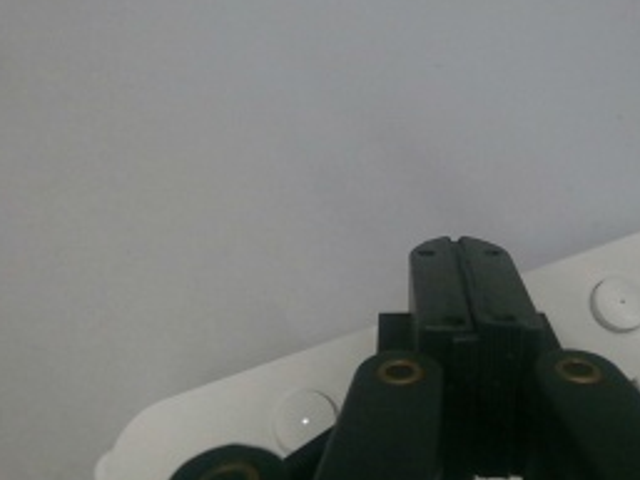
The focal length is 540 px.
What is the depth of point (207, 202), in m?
0.18
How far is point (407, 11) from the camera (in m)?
0.22
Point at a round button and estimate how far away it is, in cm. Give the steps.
Position in the image: (618, 299)
Edges: (598, 284), (639, 325)
Size in the image = √((639 − 598)² + (325 − 284)²) = 58 px
Physical size ≈ 1.4 cm
Distance from the camera = focal length × physical size ÷ size in the image = 540 × 1.4 ÷ 58 = 13.0 cm
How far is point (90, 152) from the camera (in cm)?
18.9
